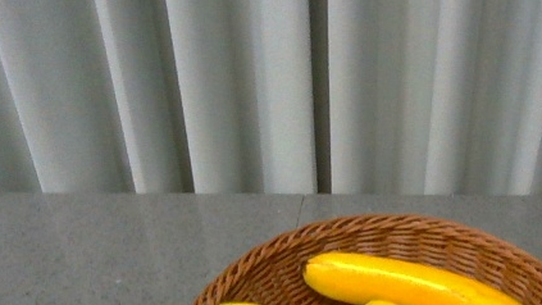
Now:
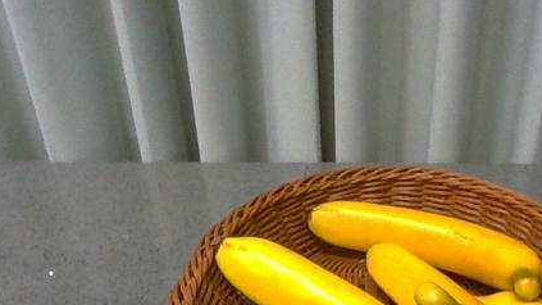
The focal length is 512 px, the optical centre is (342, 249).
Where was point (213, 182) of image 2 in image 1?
[207, 217]
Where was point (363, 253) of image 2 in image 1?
out of view
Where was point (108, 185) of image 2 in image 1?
[101, 220]
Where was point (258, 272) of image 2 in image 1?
out of view
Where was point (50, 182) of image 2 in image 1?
[42, 217]
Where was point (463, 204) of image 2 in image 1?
[459, 255]
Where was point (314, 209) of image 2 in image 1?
[309, 261]
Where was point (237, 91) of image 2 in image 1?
[232, 122]
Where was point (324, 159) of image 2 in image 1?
[320, 189]
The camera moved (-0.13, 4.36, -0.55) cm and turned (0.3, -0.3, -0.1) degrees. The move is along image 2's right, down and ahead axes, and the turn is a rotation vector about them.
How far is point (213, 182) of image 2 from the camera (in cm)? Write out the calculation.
Match in image 1: (207, 217)
Lens distortion: small
With the camera's turn undone = (207, 217) rotated by (-0.3, 0.3, 0.1) degrees = (210, 219)
Parallax in y = 219 - 182 = 37 px
Pixels from centre = 219 - 249 = -30 px
Depth = (focal length * move down - pixels from centre * move ahead) / parallax = (512 * 4.36 - (-30) * (-0.55)) / 37 = (2232.32 - 16.5) / 37 = 2215.82 / 37 = 59.9 cm
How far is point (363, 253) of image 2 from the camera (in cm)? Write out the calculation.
Match in image 1: out of view, so can't triangulate
Depth ~ 41.3 cm
